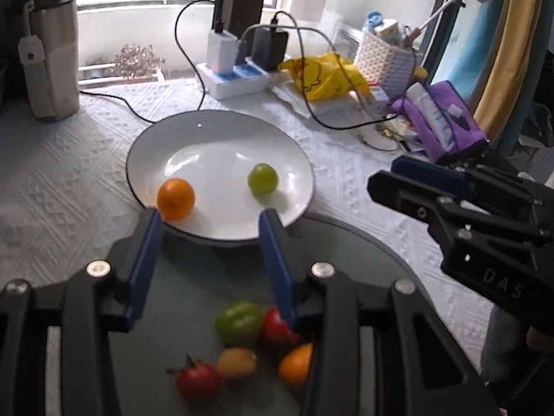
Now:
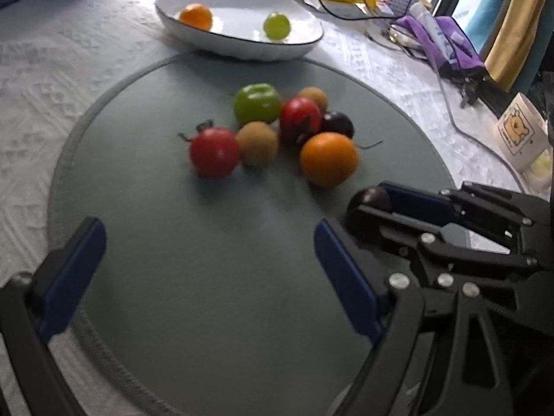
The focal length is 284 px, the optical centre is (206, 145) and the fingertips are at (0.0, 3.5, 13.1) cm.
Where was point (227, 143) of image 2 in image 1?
[210, 380]
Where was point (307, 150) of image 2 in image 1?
[285, 367]
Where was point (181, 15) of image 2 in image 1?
[159, 201]
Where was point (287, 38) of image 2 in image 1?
[273, 198]
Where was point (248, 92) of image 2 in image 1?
[229, 317]
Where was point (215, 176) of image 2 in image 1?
[202, 401]
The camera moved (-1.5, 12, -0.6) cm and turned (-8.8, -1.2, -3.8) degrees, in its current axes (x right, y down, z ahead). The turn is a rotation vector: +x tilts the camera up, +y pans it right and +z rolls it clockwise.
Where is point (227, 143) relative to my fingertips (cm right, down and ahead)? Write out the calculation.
Match in image 1: (210, 380)
Lens distortion: too large to triangulate
Depth ≈ 14.9 cm
Right of the camera = (x - centre x) × depth / focal length = (227 - 206) × 14.9 / 284 = 1.1 cm
Down from the camera = (y - centre y) × depth / focal length = (143 - 145) × 14.9 / 284 = -0.1 cm
From the fingertips = (right, down, depth) - fingertips = (1.1, -0.1, 14.9) - (0.0, 3.5, 13.1) = (1.1, -3.6, 1.8) cm
Between the fingers? no
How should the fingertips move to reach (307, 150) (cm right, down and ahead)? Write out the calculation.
Match in image 1: (285, 367)
Lens distortion: too large to triangulate
Depth ≈ 15.7 cm
Right of the camera ≈ 5.8 cm
Down from the camera ≈ 0.3 cm
From the fingertips = (right, down, depth) - fingertips = (5.8, 0.3, 15.7) - (0.0, 3.5, 13.1) = (5.8, -3.2, 2.6) cm
Between the fingers? no
